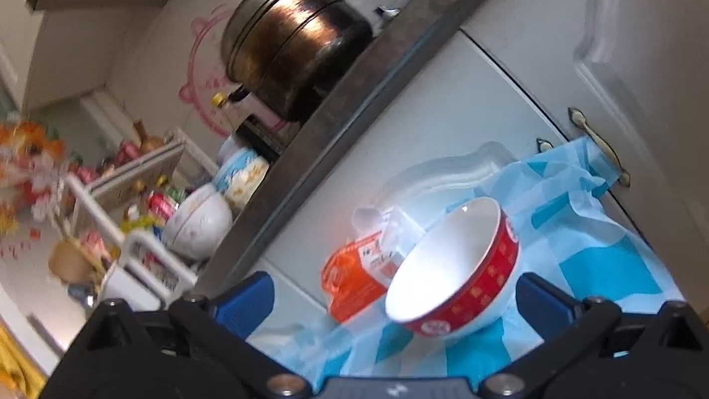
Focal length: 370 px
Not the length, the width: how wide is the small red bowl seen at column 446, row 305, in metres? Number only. 0.092
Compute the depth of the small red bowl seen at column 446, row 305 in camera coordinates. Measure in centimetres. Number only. 20.8
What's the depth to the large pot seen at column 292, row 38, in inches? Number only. 21.0
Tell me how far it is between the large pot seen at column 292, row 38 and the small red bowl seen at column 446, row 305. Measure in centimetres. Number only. 48.4
